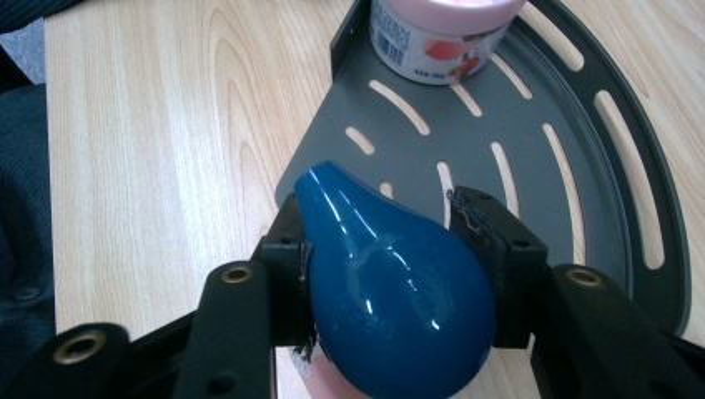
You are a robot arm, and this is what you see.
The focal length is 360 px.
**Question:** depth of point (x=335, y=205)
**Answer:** About 8.5 cm.

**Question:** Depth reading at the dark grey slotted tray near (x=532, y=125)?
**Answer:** About 24.8 cm.

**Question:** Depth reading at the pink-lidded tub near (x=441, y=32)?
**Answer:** About 20.5 cm.

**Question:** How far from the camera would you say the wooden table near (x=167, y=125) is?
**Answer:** About 24.5 cm.

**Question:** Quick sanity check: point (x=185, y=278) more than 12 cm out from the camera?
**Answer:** Yep.

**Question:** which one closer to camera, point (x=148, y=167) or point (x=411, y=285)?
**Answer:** Point (x=411, y=285).

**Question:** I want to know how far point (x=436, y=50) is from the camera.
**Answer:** About 22.0 cm.

